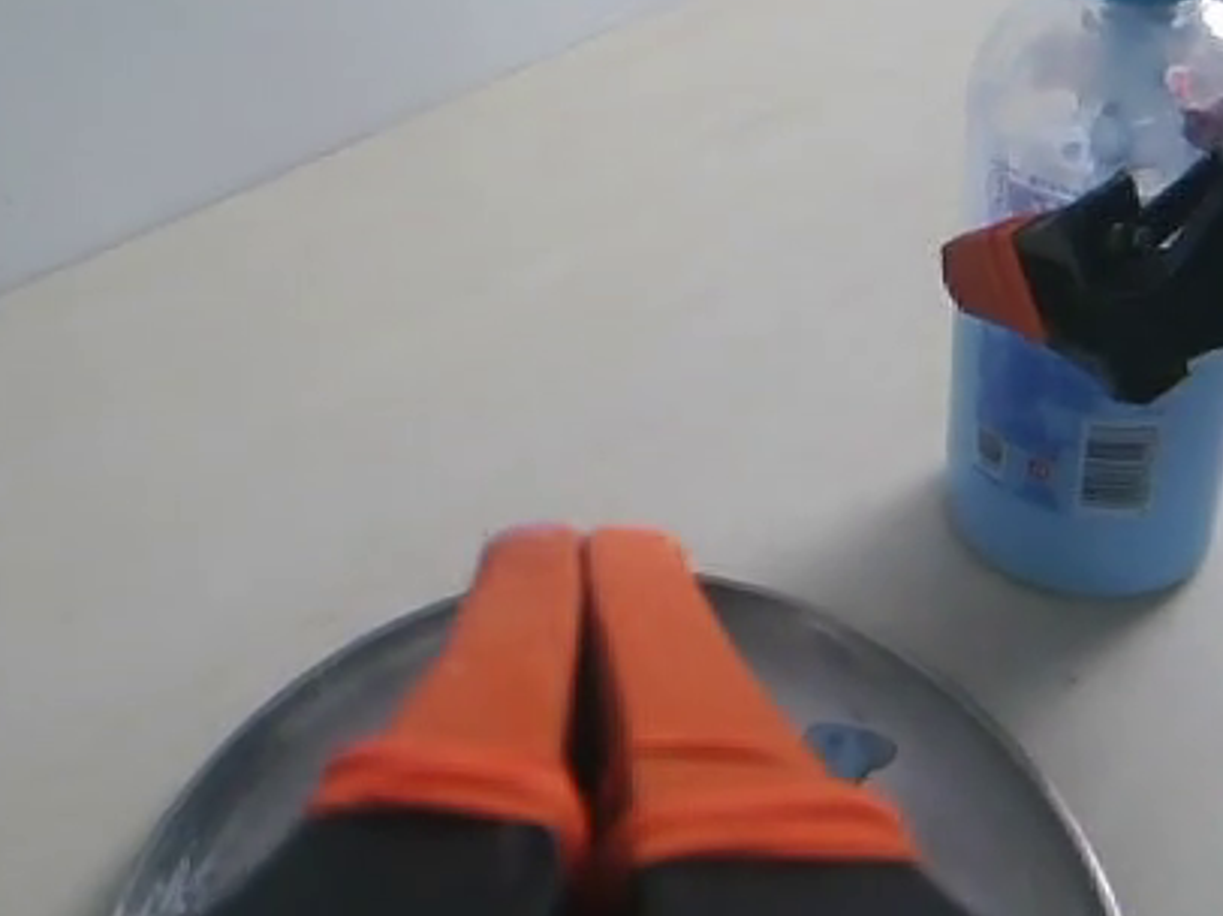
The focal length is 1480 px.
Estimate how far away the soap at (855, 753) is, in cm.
40.8
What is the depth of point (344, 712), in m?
0.447
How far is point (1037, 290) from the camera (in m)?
0.355
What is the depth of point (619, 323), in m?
0.610
